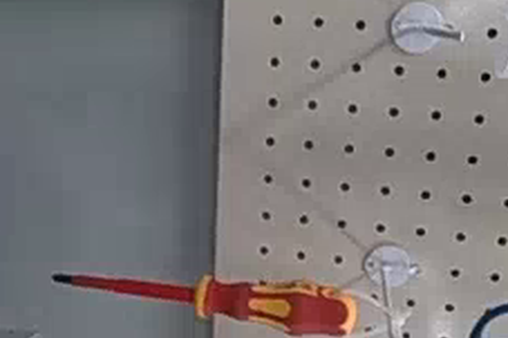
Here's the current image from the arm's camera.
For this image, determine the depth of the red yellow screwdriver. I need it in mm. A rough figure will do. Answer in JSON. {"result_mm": 291}
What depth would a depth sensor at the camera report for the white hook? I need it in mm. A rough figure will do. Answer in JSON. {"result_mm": 313}
